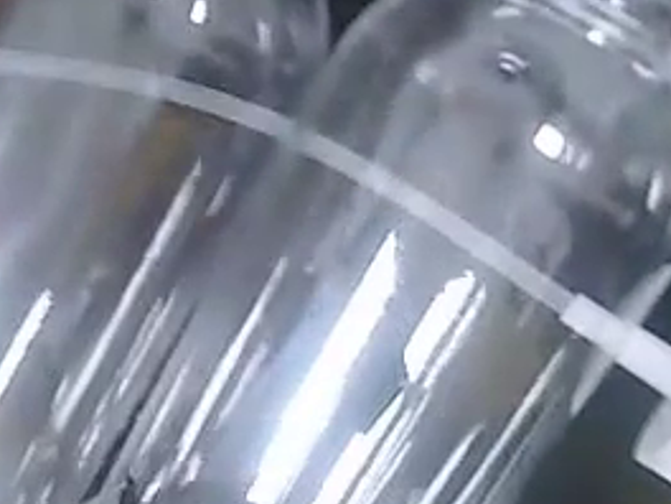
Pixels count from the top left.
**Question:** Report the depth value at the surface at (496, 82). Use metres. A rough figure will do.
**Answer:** Roughly 0.12 m

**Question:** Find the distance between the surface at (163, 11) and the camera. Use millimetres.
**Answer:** Roughly 122 mm

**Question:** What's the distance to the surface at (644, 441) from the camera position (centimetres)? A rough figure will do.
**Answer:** Roughly 15 cm

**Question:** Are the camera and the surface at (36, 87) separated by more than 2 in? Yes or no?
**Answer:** Yes

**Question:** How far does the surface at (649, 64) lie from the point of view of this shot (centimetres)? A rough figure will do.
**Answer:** Roughly 12 cm

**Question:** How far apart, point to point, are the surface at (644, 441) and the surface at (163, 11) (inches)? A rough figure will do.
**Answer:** Roughly 3 in

